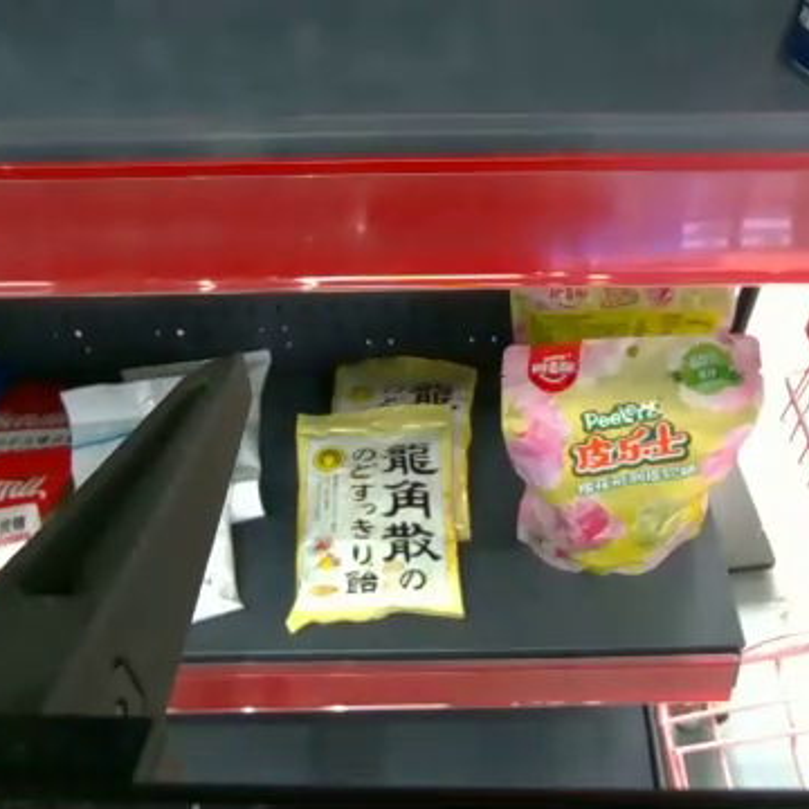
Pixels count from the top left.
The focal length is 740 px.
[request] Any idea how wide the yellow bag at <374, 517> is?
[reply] Roughly 12.2 centimetres.
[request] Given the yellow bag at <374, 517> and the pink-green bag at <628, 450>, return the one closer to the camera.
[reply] The pink-green bag.
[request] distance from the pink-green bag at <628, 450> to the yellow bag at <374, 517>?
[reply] Roughly 20.8 centimetres.
